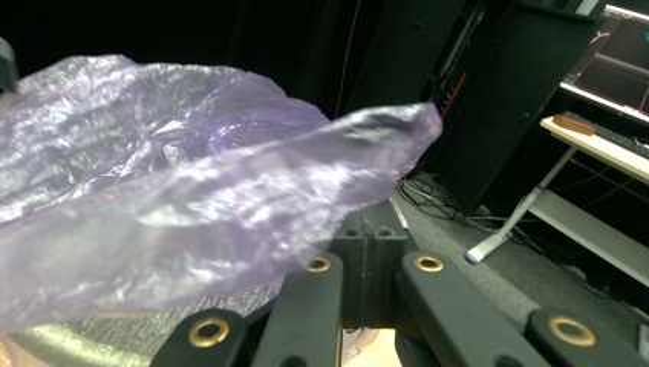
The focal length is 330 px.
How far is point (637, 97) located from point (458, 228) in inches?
37.48

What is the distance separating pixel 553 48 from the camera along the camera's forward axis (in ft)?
4.597

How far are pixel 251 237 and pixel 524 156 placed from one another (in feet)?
6.492

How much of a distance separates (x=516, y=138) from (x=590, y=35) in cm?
45.2

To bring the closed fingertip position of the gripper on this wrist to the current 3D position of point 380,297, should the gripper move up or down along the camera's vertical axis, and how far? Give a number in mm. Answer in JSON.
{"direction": "down", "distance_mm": 21}

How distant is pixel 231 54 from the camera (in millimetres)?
1316

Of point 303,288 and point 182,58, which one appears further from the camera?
point 182,58

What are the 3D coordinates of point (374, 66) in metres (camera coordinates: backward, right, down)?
(-1.586, 0.241, -0.559)

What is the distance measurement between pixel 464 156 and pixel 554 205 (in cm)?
49.8

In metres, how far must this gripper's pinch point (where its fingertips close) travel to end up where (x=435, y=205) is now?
1.965

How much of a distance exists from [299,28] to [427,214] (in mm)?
1180

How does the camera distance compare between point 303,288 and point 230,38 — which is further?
point 230,38

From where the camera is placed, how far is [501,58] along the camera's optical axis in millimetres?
1676

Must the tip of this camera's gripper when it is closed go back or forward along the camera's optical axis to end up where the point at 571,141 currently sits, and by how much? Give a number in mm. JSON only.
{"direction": "forward", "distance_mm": 1108}

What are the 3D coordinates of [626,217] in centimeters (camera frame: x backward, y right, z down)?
(-156.5, 143.5, 16.3)

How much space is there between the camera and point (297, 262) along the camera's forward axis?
7.1cm

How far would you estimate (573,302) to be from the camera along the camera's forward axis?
1616 millimetres

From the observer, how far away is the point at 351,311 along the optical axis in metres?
0.079

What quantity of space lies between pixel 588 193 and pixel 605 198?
0.068 metres

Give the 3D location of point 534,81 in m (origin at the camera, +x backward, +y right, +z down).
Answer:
(-1.454, 0.929, -0.448)

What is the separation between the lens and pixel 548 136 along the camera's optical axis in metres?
1.635

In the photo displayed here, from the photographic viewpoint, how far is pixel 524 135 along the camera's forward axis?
146.5cm

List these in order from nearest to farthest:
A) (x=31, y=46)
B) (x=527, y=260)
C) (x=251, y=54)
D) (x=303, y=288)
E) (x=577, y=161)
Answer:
(x=303, y=288) → (x=31, y=46) → (x=251, y=54) → (x=577, y=161) → (x=527, y=260)

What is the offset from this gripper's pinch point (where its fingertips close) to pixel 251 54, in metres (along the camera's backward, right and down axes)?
(-1.264, -0.307, -0.543)

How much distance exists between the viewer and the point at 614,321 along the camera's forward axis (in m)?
1.583

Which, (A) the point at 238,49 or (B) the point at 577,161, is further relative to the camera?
(B) the point at 577,161

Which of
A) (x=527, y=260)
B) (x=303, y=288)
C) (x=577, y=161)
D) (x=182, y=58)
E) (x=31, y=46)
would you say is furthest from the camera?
(x=527, y=260)
